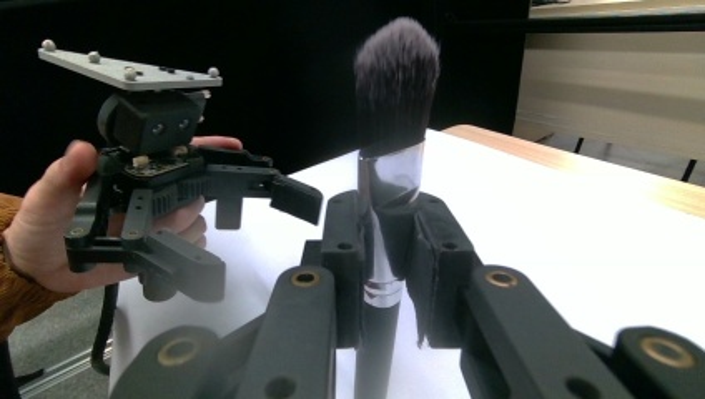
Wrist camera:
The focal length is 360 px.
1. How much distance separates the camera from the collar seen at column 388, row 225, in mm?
The depth is 82 millimeters.
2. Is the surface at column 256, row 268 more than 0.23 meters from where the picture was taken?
Yes
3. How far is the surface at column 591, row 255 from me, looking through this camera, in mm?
The camera is 308 millimeters from the surface at column 591, row 255.
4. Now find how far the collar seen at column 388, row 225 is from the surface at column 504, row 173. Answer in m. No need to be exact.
Looks like 0.41 meters.
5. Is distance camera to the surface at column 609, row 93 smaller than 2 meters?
Yes
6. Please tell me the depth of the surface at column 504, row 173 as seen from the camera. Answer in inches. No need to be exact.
Roughly 18 inches.
